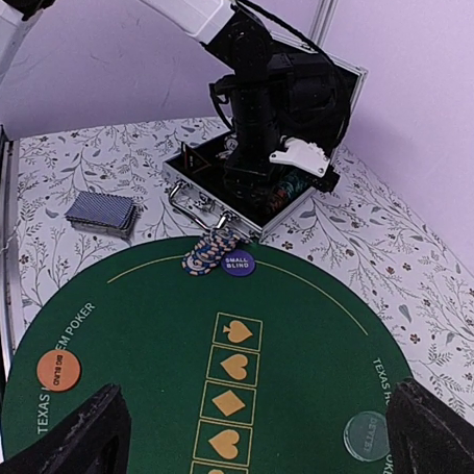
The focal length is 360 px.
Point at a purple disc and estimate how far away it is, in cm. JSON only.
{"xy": [239, 263], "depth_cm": 47.9}
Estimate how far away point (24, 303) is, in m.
0.357
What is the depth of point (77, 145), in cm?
59.6
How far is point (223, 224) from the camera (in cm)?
51.0
